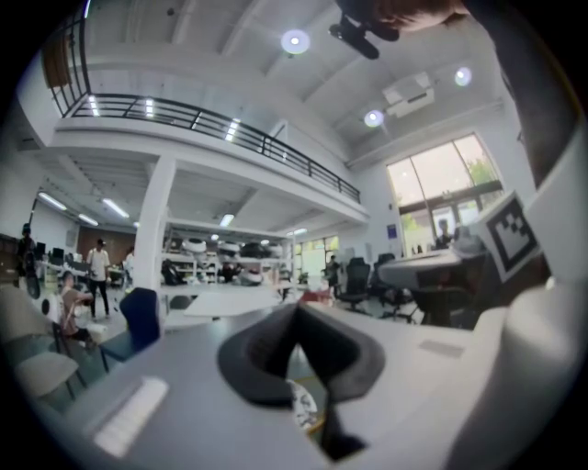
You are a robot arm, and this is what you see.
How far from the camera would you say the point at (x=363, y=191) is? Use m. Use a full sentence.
The photo places the point at (x=363, y=191) at a depth of 4.68 m.
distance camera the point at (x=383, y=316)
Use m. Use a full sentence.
From where the picture was taken, the point at (x=383, y=316) is about 1.93 m away.
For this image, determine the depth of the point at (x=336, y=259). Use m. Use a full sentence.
The camera sees the point at (x=336, y=259) at a depth of 4.93 m.
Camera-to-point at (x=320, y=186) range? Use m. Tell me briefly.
The point at (x=320, y=186) sits 2.83 m from the camera.
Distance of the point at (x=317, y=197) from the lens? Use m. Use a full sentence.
The point at (x=317, y=197) lies at roughly 2.84 m from the camera.
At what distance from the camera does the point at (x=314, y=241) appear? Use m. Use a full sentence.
The distance between the camera and the point at (x=314, y=241) comes out to 6.51 m.
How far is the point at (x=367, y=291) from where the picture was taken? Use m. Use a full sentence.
The estimated depth of the point at (x=367, y=291) from the camera is 2.27 m.
